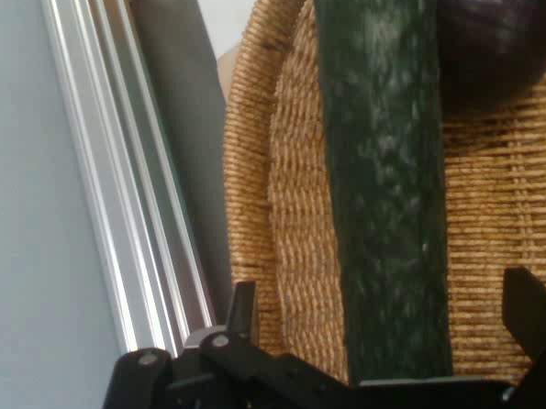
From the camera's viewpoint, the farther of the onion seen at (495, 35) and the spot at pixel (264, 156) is the spot at pixel (264, 156).
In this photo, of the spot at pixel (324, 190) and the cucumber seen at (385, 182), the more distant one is the spot at pixel (324, 190).
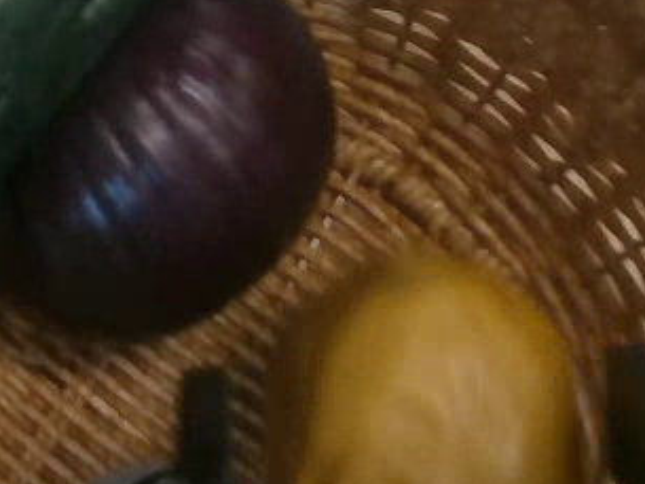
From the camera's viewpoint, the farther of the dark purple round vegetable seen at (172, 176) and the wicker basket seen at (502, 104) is the wicker basket.
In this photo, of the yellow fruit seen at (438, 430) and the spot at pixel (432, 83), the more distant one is the spot at pixel (432, 83).
